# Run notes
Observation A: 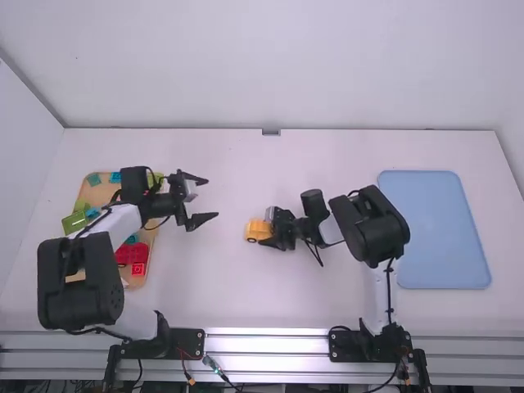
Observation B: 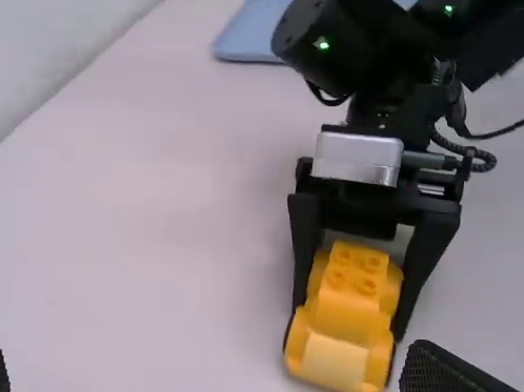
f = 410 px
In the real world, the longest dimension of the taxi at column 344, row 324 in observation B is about 9.0 centimetres.
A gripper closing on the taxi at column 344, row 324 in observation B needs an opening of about 5.1 centimetres.
